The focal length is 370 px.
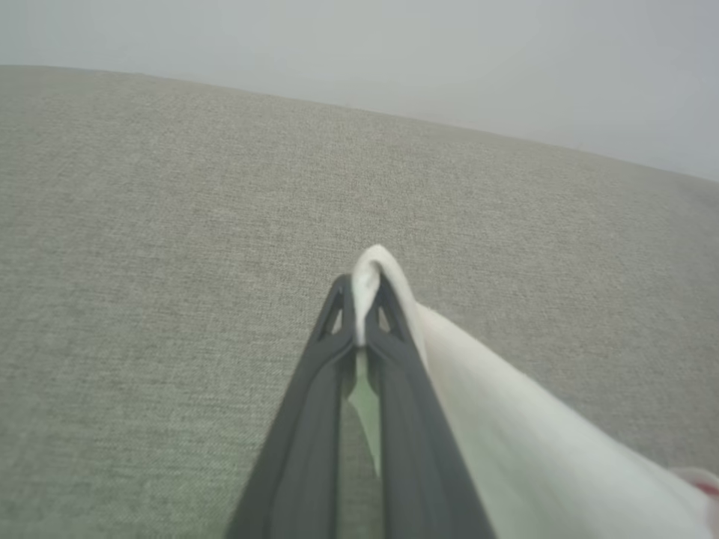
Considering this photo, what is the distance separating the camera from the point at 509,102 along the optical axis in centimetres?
49.1

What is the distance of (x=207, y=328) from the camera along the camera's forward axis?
0.496ft

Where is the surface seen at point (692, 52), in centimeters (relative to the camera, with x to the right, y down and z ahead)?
(43.9, -28.8, 43.3)

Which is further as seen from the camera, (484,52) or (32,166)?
(484,52)

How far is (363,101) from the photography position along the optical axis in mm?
496

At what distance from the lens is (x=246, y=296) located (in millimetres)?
164

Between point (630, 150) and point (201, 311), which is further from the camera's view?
point (630, 150)

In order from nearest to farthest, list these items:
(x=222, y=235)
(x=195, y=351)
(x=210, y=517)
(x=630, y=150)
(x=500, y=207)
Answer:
(x=210, y=517)
(x=195, y=351)
(x=222, y=235)
(x=500, y=207)
(x=630, y=150)

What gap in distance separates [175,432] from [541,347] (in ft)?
0.50

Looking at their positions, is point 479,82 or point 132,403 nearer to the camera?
point 132,403

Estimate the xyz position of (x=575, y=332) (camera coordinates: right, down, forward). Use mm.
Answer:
(107, 32, 177)

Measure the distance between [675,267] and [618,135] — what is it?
397mm

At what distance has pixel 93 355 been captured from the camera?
0.14 metres

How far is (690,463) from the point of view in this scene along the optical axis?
14.2 centimetres

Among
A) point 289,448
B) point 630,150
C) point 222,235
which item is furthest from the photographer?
point 630,150

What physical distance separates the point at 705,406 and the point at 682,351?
0.03m

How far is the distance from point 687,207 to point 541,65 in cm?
26.8

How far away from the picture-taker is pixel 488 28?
42.6 cm

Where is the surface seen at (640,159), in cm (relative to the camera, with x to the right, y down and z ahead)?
(44.7, -17.5, 54.6)

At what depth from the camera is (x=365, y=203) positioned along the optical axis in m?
0.22

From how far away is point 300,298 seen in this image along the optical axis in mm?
168

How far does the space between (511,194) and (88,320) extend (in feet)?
0.83

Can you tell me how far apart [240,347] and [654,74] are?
24.38 inches
